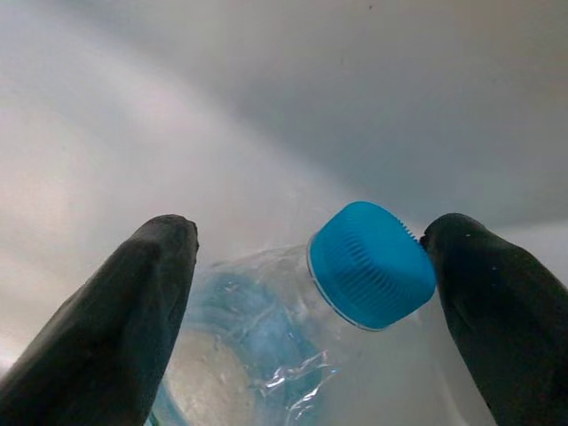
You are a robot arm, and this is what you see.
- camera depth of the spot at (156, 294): 71 mm
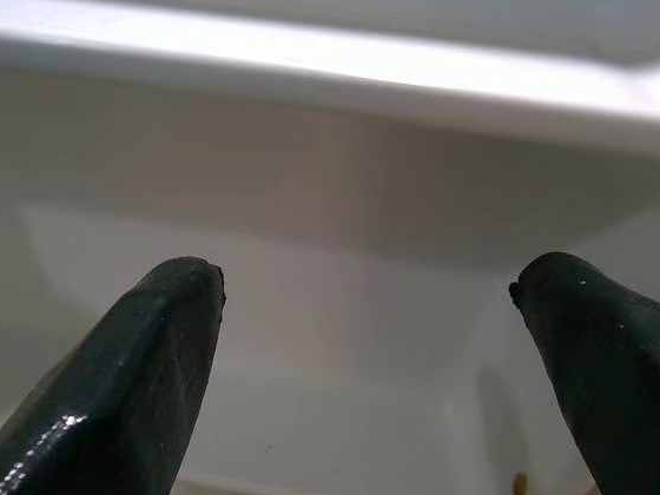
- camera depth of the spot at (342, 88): 98 mm
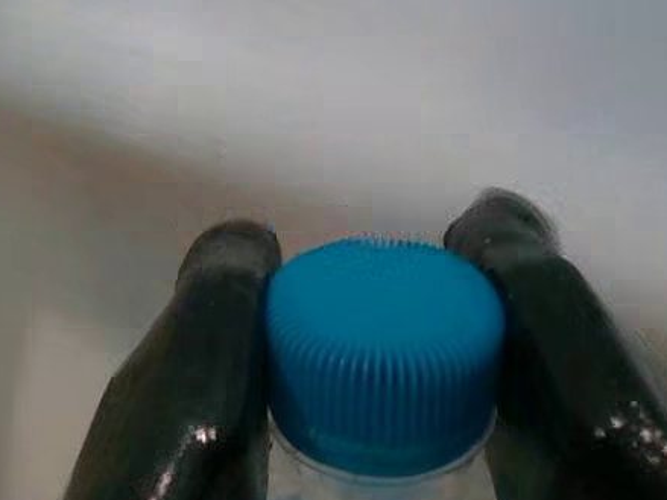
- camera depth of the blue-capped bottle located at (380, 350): 67 mm
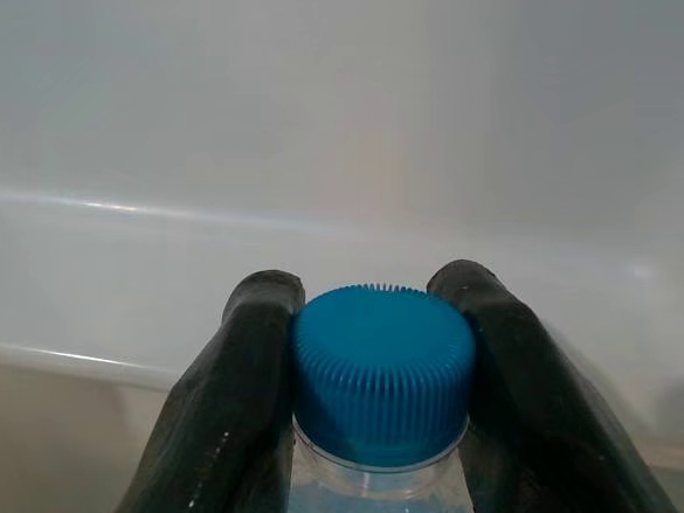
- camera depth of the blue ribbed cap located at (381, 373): 67 mm
